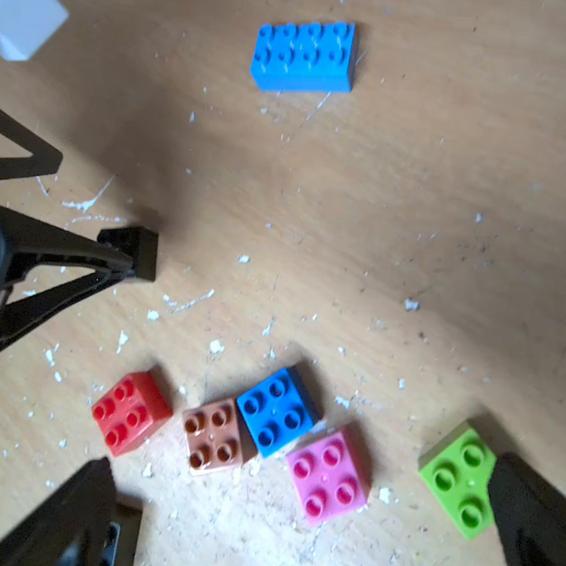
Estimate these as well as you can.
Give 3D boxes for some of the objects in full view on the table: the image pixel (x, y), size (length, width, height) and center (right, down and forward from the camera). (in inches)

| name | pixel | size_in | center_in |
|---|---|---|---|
| blue toy brick | [315, 57] | [2.5, 1.5, 0.9] | [0.6, -5.2, 9.5] |

